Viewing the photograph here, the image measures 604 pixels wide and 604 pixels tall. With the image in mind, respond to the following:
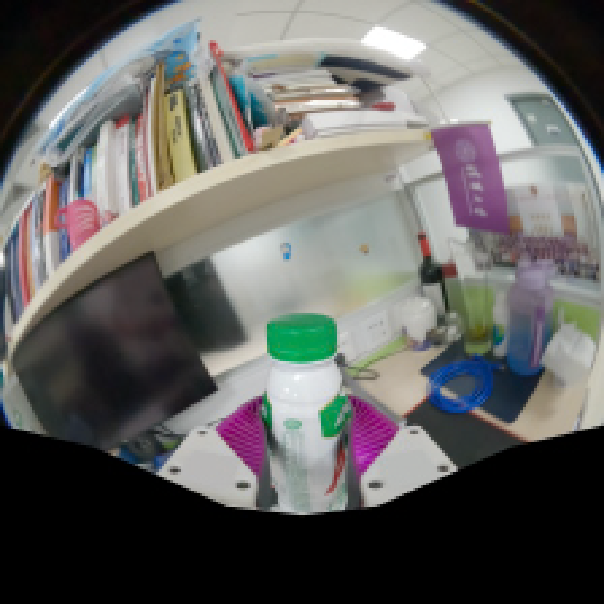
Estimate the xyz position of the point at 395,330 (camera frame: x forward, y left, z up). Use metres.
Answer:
(0.615, -0.253, -0.082)

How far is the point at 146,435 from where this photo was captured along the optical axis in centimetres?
41.5

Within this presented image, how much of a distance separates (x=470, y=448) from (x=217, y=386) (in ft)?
1.68

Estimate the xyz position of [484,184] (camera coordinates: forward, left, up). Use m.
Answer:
(0.265, -0.303, 0.194)

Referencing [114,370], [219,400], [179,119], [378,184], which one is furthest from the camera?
[378,184]

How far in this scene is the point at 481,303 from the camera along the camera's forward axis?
44.3cm

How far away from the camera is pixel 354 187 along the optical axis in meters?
0.54

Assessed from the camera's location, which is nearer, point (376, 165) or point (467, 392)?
point (467, 392)

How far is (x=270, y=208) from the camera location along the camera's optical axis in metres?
0.49

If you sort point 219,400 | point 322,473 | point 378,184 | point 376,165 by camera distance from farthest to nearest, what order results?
point 378,184
point 219,400
point 376,165
point 322,473

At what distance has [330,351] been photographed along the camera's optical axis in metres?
0.11

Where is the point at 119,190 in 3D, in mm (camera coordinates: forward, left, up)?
(242, 280, 169)

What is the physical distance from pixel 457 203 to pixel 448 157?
0.09m

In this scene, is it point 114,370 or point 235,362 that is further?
point 235,362

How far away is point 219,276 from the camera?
1.613ft

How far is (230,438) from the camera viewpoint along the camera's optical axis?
89 mm

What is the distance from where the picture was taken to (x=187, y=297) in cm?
47.4

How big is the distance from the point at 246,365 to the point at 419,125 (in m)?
0.73

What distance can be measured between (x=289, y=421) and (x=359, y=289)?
529 mm

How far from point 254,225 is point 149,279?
252mm

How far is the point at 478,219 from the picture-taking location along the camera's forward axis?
31.6 centimetres

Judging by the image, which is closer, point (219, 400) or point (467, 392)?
point (467, 392)

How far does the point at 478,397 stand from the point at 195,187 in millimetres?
571
